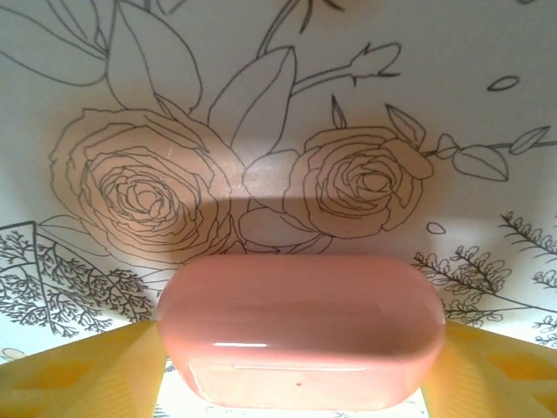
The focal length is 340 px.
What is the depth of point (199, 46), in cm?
5.1
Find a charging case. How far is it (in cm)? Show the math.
Position in the image: (300, 329)
Edge pixels: (159, 331), (444, 334)
Apparent span = √((444 − 159)² + (334 − 331)²) = 285 px
Real span ≈ 5.5 cm
Depth = focal length × real span ÷ apparent span = 340 × 5.5 ÷ 285 = 6.6 cm
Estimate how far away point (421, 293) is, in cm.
6.4
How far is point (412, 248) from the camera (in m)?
0.074
